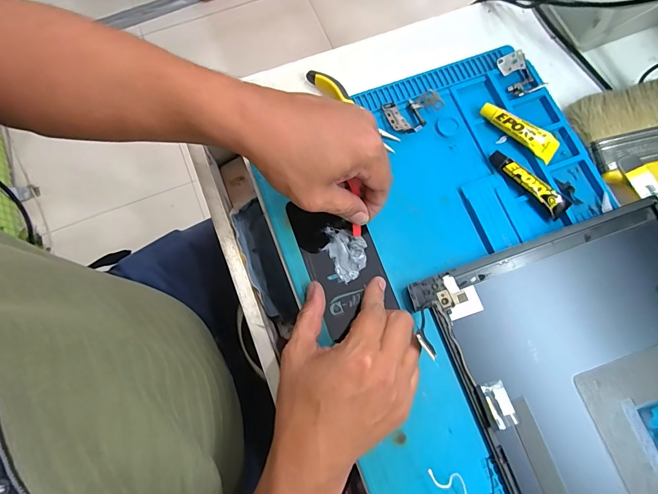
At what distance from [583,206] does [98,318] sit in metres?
0.435

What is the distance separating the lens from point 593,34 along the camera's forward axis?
1.319 feet

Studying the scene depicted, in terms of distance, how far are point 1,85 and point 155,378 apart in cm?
23.6

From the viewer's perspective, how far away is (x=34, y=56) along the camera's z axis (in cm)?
24.4

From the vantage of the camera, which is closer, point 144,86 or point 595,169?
point 144,86

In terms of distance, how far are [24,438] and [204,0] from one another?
1.574 meters

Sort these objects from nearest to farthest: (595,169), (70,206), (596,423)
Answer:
1. (596,423)
2. (595,169)
3. (70,206)

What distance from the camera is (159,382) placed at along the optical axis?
0.274 metres

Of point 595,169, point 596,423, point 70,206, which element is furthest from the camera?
point 70,206

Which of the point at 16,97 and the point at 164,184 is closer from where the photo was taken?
the point at 16,97

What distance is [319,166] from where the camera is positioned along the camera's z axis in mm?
265

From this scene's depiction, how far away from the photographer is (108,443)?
0.219 metres

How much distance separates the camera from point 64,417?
20.4 cm

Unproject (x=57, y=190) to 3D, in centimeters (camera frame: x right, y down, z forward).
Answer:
(-84.9, -17.8, 116.4)

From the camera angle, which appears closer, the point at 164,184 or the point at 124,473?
the point at 124,473

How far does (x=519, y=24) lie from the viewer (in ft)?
1.429

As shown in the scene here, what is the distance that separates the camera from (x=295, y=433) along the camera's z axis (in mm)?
261

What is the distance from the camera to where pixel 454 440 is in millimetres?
320

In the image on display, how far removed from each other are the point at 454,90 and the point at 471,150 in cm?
7.2

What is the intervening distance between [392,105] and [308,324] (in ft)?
0.805

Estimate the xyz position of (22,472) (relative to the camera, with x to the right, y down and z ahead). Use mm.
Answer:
(-149, 110, 180)

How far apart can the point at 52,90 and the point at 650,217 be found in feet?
1.651

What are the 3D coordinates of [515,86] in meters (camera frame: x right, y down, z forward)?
(0.201, -0.172, 0.401)
